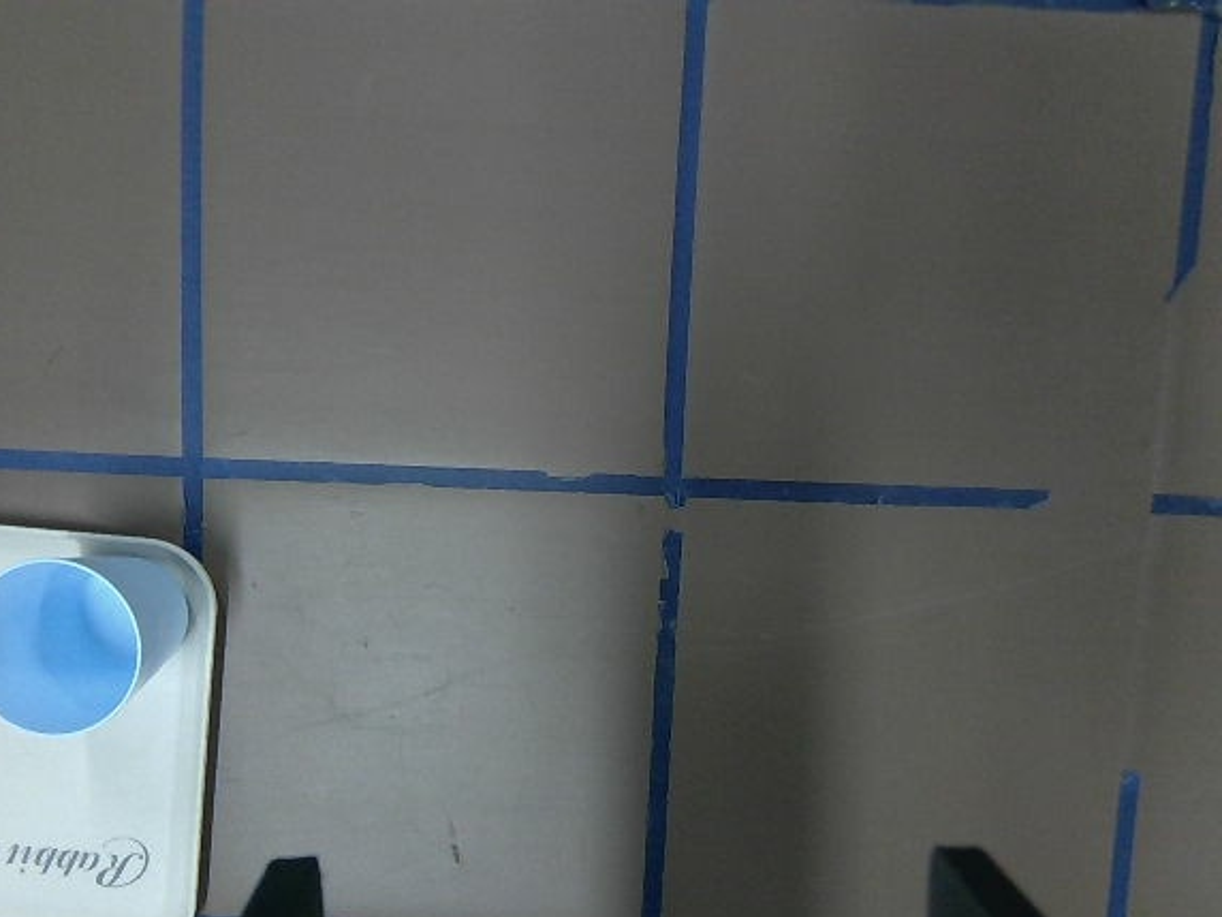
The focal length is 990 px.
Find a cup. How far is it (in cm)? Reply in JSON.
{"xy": [65, 635], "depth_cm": 47.8}
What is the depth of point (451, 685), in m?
0.506
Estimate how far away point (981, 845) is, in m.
0.511
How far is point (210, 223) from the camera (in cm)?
48.3
